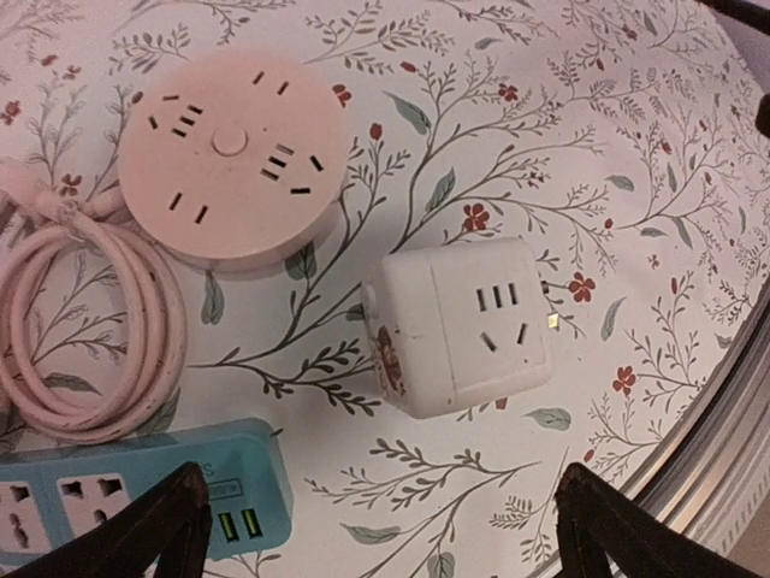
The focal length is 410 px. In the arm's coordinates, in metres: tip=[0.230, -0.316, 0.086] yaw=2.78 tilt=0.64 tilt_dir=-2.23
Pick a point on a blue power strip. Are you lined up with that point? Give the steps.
Blue power strip: at (57, 493)
Going straight down, the gripper lands at: (341, 434)
Error right in the image: about -0.123 m
Error up in the image: about -0.028 m
Image right, in the arm's axes = (cos(yaw), sin(yaw)) = (cos(2.78), sin(2.78)) = (-0.935, 0.354)
Image up, in the arm's axes = (-sin(yaw), cos(yaw)) = (-0.354, -0.935)
Move = error right * image right + error up * image up = -0.123 * (-0.935, 0.354) + (-0.028) * (-0.354, -0.935) = (0.125, -0.017) m
Goal = tip + move = (0.230, -0.316) + (0.125, -0.017) = (0.355, -0.333) m
Distance to move = sqrt(0.125^2 + (-0.017)^2) = 0.126 m
Lined up (within 0.02 m)? 0.126 >= 0.02, so no
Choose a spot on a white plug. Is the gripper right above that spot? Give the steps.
White plug: at (455, 313)
Going straight down, the gripper lands at: (341, 434)
Error right in the image: about 0.029 m
Error up in the image: about 0.050 m
Image right, in the arm's axes = (cos(yaw), sin(yaw)) = (cos(2.78), sin(2.78)) = (-0.935, 0.354)
Image up, in the arm's axes = (-sin(yaw), cos(yaw)) = (-0.354, -0.935)
Move = error right * image right + error up * image up = 0.029 * (-0.935, 0.354) + 0.050 * (-0.354, -0.935) = (-0.045, -0.036) m
Goal = tip + move = (0.230, -0.316) + (-0.045, -0.036) = (0.185, -0.352) m
Distance to move = sqrt((-0.045)^2 + (-0.036)^2) = 0.058 m
Lined up (within 0.02 m)? 0.058 >= 0.02, so no
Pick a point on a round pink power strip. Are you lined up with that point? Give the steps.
Round pink power strip: at (234, 159)
Going straight down, the gripper lands at: (341, 434)
Error right in the image: about -0.051 m
Error up in the image: about 0.111 m
Image right, in the arm's axes = (cos(yaw), sin(yaw)) = (cos(2.78), sin(2.78)) = (-0.935, 0.354)
Image up, in the arm's axes = (-sin(yaw), cos(yaw)) = (-0.354, -0.935)
Move = error right * image right + error up * image up = -0.051 * (-0.935, 0.354) + 0.111 * (-0.354, -0.935) = (0.008, -0.122) m
Goal = tip + move = (0.230, -0.316) + (0.008, -0.122) = (0.238, -0.438) m
Distance to move = sqrt(0.008^2 + (-0.122)^2) = 0.122 m
Lined up (within 0.02 m)? 0.122 >= 0.02, so no
